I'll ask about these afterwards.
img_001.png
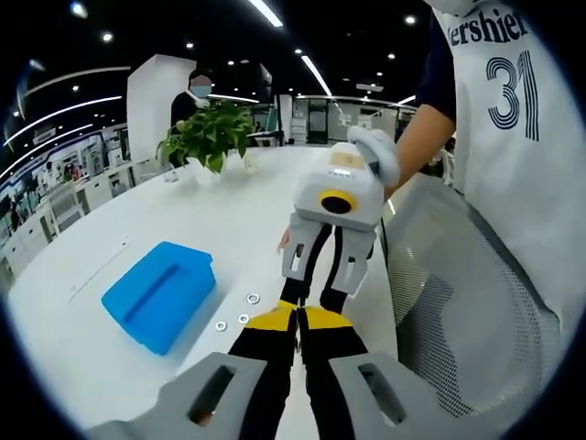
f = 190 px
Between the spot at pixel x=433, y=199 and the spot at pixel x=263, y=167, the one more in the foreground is the spot at pixel x=433, y=199.
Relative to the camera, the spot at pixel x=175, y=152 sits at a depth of 59.0 cm.
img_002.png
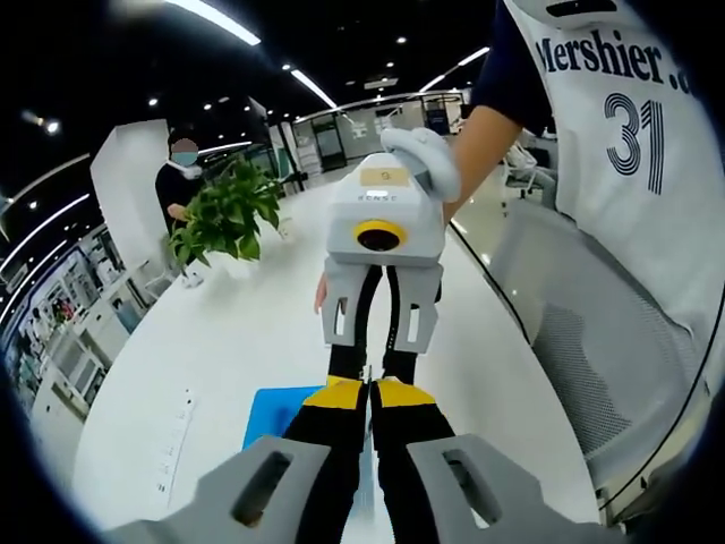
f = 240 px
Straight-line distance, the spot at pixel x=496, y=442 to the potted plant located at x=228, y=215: 67.3 cm.
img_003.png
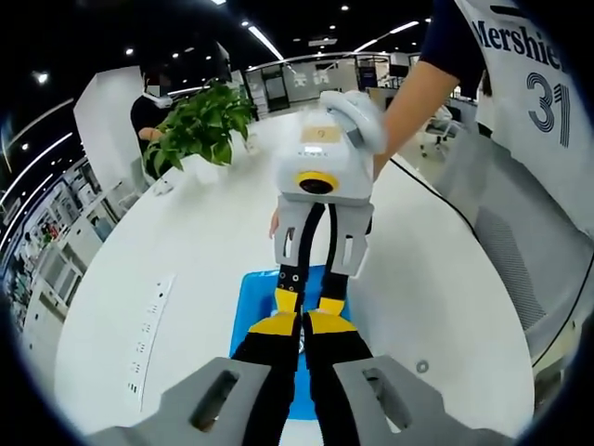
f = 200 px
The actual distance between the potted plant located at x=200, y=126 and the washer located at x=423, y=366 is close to 67.3 cm.
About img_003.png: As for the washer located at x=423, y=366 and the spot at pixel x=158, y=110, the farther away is the spot at pixel x=158, y=110.
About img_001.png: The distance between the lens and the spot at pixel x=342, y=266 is 16.4 cm.
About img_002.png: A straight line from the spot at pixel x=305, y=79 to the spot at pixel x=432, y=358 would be 488.9 cm long.
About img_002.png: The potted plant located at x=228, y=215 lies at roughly 51.1 cm from the camera.
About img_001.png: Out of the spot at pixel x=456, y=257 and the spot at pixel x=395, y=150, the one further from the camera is the spot at pixel x=456, y=257.
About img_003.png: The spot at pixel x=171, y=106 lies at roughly 99.9 cm from the camera.
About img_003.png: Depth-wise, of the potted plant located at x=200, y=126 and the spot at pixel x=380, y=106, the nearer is the potted plant located at x=200, y=126.
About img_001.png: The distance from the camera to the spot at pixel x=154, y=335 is 14.2 cm.
